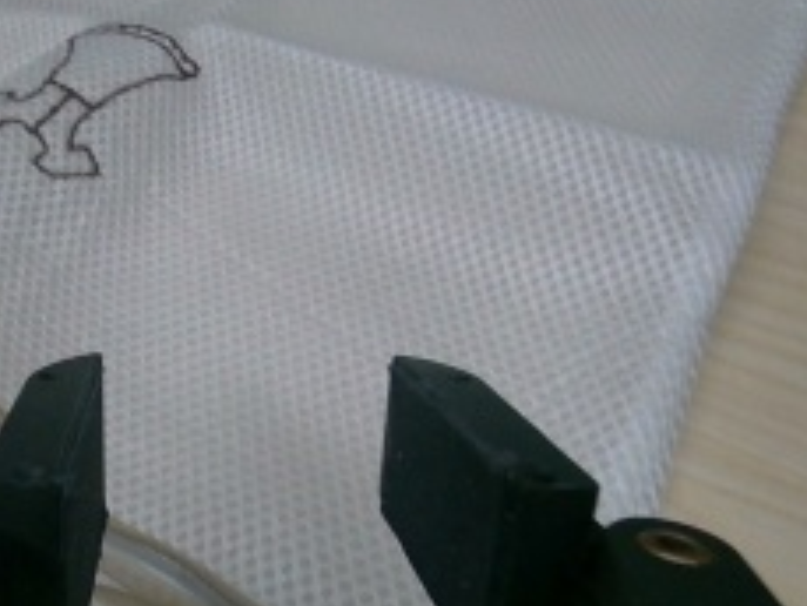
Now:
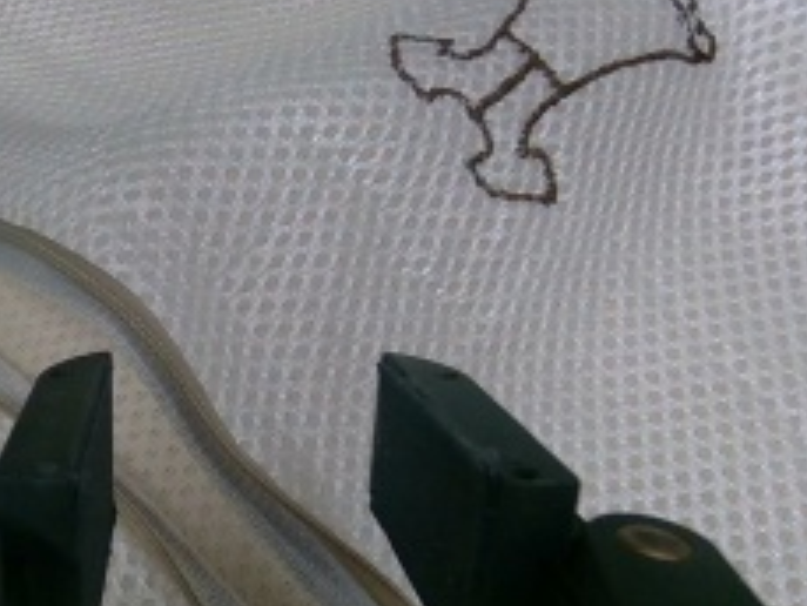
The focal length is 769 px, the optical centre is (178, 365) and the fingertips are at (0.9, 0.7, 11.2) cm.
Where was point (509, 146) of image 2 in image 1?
[59, 145]
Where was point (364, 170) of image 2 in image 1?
out of view
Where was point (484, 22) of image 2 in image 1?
[35, 77]
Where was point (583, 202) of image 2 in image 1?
[118, 172]
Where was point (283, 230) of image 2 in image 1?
out of view
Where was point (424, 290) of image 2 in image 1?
[12, 238]
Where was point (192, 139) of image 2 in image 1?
out of view
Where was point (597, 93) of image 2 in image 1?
[115, 106]
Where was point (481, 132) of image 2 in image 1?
[38, 140]
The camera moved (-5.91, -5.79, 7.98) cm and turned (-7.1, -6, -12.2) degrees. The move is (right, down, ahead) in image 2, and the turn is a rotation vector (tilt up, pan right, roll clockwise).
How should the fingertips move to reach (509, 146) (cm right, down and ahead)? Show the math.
In image 1: (59, 145)
Lens distortion: small
With the camera's turn undone = (59, 145) rotated by (7.1, 6, 12.2) degrees = (198, 28)
Parallax in x = 198 - 509 = -311 px
Pixels from centre = 198 - 178 = 20 px
Depth = (focal length * move right - pixels from centre * move ahead) / parallax = (769 * (-5.91) - 20 * 7.98) / (-311) = (-4544.79 - 159.6) / (-311) = -4704.39 / (-311) = 15.1 cm
Right of the camera = (x - centre x) * depth / focal length = (509 - 178) * 15.1 / 769 = 6.5 cm
Down from the camera = (y - centre y) * depth / focal length = (146 - 365) * 15.1 / 769 = -4.3 cm
From the fingertips = (right, down, depth) - fingertips = (6.5, -4.3, 15.1) - (0.9, 0.7, 11.2) = (5.6, -5.0, 3.9) cm
Between the fingers? no
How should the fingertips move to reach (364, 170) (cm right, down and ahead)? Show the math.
In image 1: out of view, so can't triangulate
Estimated depth ~ 14.0 cm
Right of the camera = (x - centre x) * depth / focal length = (364 - 178) * 14.0 / 769 = 3.4 cm
Down from the camera = (y - centre y) * depth / focal length = (170 - 365) * 14.0 / 769 = -3.6 cm
From the fingertips = (right, down, depth) - fingertips = (3.4, -3.6, 14.0) - (0.9, 0.7, 11.2) = (2.5, -4.3, 2.8) cm
Between the fingers? no
